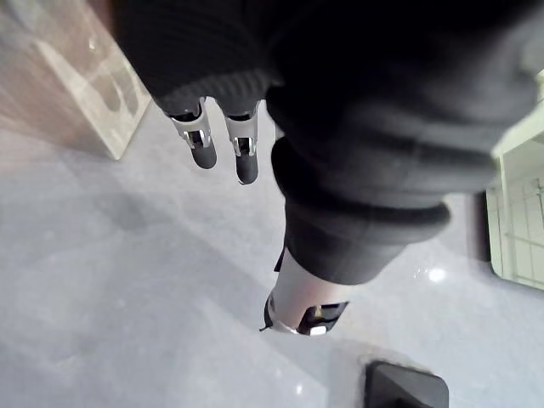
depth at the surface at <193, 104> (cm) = 8.8
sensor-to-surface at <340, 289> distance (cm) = 6.5
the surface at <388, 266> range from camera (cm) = 17.8
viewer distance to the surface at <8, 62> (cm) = 9.7
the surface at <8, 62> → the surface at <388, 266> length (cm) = 22.0
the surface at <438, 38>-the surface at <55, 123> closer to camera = surface at <438, 38>
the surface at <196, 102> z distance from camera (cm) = 8.7
